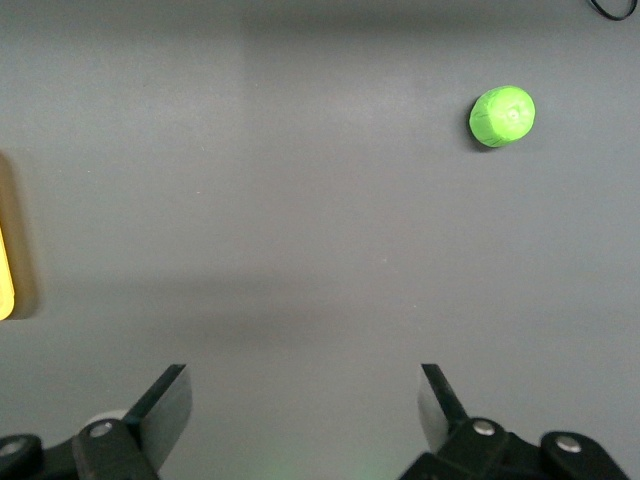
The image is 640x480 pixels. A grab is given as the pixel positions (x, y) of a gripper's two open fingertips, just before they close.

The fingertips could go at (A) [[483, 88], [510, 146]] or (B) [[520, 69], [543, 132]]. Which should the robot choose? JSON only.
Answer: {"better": "A", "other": "slips"}

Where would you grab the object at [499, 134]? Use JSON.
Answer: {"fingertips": [[493, 81], [505, 151]]}

